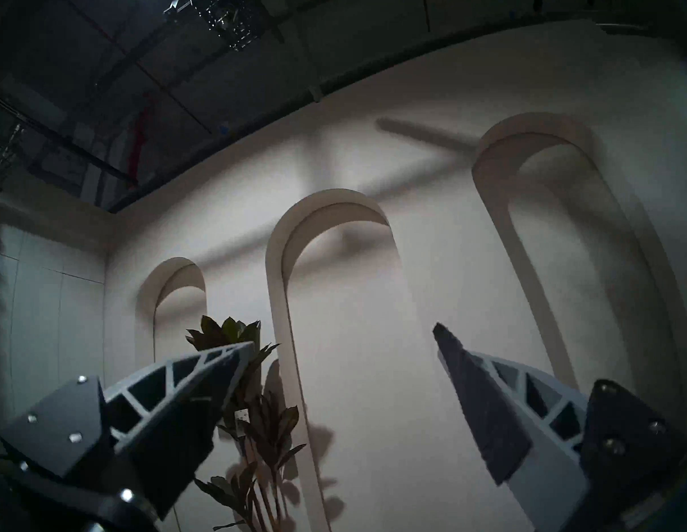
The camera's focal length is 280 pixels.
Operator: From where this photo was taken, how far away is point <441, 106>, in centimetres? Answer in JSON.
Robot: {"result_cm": 161.3}
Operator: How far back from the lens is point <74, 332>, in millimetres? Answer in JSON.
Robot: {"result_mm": 1804}
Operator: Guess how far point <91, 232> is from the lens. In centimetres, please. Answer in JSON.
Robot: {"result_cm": 218.4}
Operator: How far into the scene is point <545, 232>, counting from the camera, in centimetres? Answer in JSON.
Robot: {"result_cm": 139.5}
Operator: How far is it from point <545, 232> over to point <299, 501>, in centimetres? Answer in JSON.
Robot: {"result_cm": 192.2}
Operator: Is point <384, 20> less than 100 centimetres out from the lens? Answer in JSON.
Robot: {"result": false}
